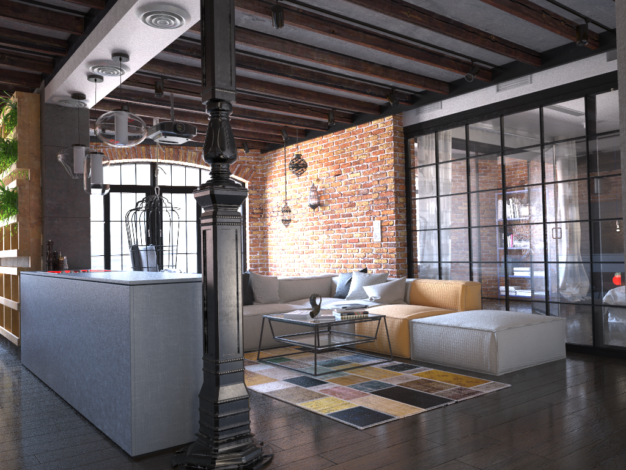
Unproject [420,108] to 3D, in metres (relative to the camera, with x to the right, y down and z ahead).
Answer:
(1.26, -1.53, 6.35)

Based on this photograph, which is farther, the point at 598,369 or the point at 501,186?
the point at 501,186

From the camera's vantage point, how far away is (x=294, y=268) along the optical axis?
8.09 metres

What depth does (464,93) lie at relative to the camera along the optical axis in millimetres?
5636

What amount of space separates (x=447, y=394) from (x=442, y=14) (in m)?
2.76

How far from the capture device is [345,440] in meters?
2.76

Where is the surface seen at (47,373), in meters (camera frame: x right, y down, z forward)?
(-1.97, 1.00, 4.02)

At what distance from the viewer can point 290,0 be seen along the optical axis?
377cm

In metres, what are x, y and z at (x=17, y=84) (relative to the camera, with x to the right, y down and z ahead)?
(-2.81, -1.46, 5.15)

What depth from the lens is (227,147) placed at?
253 cm

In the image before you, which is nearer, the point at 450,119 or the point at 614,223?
the point at 614,223

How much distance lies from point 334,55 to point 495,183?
215cm

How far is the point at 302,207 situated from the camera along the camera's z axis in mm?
7926

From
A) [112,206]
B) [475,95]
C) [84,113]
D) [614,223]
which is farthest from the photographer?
[112,206]

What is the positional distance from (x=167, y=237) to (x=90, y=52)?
139ft

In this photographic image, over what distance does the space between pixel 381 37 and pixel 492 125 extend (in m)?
1.82

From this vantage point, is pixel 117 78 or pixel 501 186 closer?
pixel 117 78

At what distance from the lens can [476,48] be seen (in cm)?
479

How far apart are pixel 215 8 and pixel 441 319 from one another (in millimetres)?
3131

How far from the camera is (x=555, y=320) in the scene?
181 inches

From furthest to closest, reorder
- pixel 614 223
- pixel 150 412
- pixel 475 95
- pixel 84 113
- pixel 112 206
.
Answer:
pixel 112 206 > pixel 475 95 > pixel 84 113 > pixel 614 223 > pixel 150 412

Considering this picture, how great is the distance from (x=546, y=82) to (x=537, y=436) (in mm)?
3576

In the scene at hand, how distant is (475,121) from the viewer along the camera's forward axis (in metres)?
5.77
